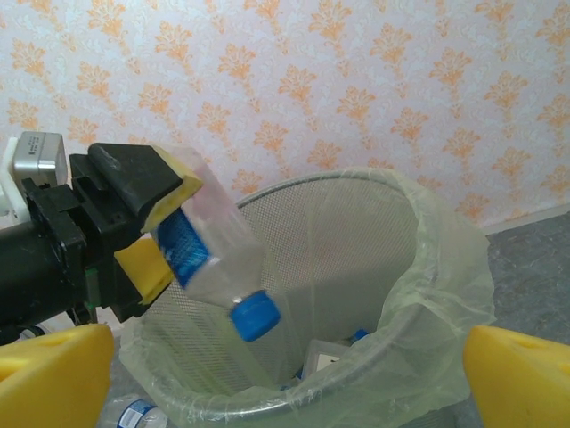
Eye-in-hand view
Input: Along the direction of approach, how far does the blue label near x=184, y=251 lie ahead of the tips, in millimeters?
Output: 126 mm
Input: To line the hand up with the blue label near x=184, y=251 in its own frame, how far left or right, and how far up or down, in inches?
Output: 3 in left, then 2 in down
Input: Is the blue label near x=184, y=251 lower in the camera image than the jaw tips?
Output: no
